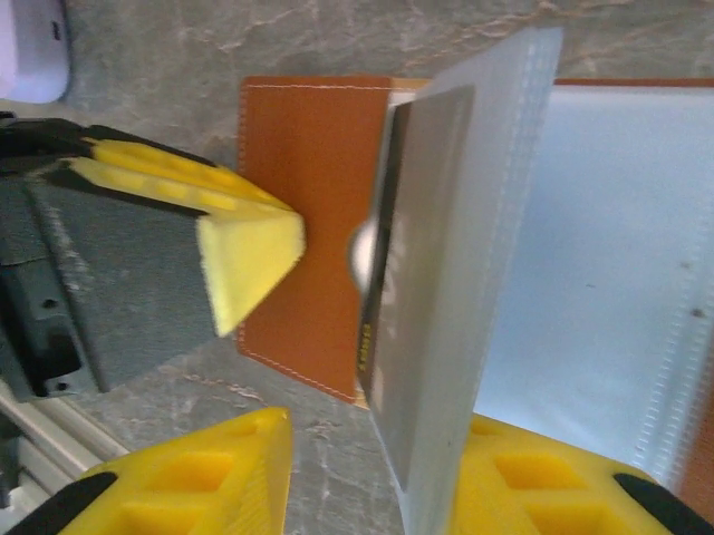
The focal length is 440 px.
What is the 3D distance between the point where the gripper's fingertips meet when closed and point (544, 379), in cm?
5.7

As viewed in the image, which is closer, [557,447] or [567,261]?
[557,447]

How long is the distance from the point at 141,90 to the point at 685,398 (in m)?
0.219

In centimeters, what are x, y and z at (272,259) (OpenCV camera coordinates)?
(-2.6, -0.1, 12.8)

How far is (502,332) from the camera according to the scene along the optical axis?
0.124 metres

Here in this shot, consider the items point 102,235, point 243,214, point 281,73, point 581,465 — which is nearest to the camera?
point 581,465

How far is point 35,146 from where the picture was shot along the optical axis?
0.121 meters

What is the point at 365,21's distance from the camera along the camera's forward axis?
0.429ft

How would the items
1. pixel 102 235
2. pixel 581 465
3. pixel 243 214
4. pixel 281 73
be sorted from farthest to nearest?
pixel 281 73 → pixel 243 214 → pixel 102 235 → pixel 581 465

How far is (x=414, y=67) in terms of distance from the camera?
0.125m

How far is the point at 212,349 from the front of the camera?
18.7 cm

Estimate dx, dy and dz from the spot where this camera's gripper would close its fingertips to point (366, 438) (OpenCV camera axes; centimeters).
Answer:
(0.1, 2.6, 6.0)

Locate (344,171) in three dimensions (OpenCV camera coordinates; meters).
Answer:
(-0.005, -0.028, 0.133)

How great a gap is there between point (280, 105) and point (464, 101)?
83 mm

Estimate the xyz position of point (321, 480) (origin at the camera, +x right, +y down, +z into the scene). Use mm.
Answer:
(-15, 84, 167)

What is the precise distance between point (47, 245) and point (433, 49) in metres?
0.110

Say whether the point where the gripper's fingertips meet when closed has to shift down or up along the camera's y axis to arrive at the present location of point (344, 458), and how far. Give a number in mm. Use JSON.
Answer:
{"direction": "down", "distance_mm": 37}

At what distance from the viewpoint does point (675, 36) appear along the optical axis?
3.75 inches

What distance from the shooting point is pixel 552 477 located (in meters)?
0.069

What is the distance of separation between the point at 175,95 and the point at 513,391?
6.57 inches

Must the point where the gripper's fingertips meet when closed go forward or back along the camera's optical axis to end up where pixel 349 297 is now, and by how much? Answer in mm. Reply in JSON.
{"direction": "forward", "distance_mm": 46}

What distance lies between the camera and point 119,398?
0.759 feet

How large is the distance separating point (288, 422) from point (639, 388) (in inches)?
3.43

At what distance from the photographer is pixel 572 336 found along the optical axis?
114 millimetres

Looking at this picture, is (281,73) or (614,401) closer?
(614,401)

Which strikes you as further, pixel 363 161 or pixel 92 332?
pixel 363 161

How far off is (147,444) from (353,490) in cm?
12.6
